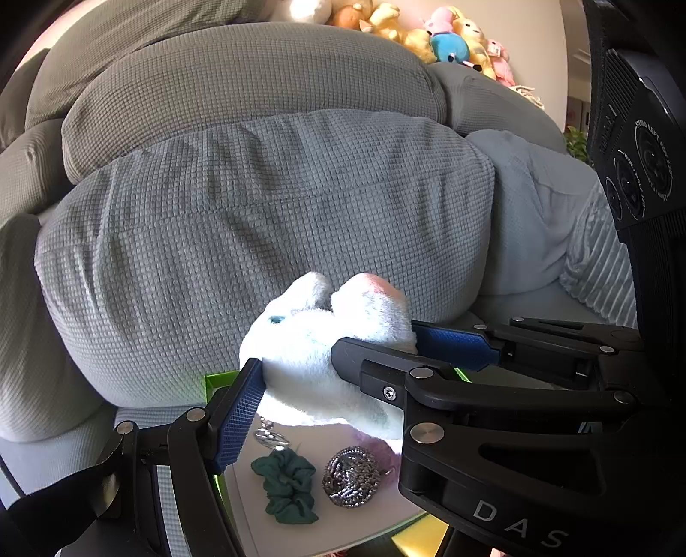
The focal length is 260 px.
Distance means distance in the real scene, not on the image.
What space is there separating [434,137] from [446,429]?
364 millimetres

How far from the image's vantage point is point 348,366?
0.346 ft

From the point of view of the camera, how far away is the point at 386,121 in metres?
0.29

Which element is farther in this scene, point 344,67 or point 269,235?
point 344,67

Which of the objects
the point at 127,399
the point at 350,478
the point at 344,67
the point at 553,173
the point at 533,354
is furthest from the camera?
the point at 553,173

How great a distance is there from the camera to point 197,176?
0.21 m

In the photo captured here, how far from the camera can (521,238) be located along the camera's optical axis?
41.7 cm

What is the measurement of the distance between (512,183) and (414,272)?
0.27 m

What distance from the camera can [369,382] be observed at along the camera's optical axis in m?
0.10

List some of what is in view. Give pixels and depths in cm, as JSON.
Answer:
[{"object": "grey sofa cushion", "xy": [257, 214], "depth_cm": 23.6}, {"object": "green scrunchie", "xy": [287, 483], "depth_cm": 19.7}, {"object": "silvery metal scourer", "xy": [353, 475], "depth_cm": 19.4}]

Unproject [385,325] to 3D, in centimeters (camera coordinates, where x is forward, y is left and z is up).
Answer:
(11.3, -1.9, -1.6)

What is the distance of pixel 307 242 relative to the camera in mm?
260

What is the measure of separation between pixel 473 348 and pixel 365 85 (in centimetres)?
39.9

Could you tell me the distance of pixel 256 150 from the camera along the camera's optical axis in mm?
242

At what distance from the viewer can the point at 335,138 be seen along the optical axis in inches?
10.52

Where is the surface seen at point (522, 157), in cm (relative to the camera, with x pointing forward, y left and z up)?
(35.6, -33.5, 24.6)

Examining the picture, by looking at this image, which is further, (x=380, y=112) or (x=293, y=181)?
(x=380, y=112)

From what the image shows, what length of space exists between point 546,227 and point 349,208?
45.1 centimetres
